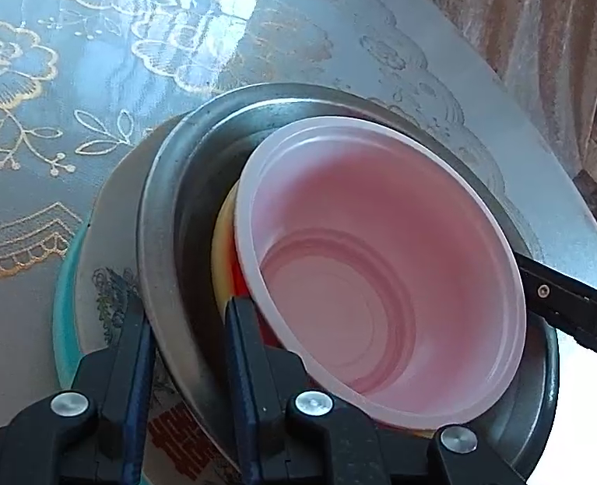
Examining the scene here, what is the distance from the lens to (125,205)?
0.145 metres

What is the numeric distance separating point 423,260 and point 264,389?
0.128m

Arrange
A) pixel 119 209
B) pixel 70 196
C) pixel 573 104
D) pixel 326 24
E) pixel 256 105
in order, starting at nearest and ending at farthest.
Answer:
pixel 119 209 → pixel 256 105 → pixel 70 196 → pixel 326 24 → pixel 573 104

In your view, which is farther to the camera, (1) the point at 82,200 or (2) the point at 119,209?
(1) the point at 82,200

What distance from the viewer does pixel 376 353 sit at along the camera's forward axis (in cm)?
18.8

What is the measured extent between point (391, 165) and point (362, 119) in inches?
1.00

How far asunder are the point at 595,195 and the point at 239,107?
7.539 ft

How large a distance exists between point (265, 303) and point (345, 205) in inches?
3.34

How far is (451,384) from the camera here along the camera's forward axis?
0.534 feet

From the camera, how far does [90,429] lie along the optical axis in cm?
7.2

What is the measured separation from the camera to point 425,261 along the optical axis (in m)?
0.198

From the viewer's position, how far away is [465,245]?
19.0cm

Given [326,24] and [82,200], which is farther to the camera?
[326,24]

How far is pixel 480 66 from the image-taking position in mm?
626

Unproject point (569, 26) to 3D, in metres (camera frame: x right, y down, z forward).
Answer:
(0.788, -0.544, 1.074)

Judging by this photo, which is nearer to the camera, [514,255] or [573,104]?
[514,255]

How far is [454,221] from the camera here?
0.193m

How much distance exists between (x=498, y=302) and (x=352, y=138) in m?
0.085

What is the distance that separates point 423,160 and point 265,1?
31.6cm

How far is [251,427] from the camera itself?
0.078 meters

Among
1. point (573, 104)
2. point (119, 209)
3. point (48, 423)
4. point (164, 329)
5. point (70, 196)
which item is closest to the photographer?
point (48, 423)

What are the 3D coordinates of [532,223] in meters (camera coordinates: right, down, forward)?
(0.220, -0.012, 0.409)

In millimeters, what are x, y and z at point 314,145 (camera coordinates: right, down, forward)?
(6, -35, 171)
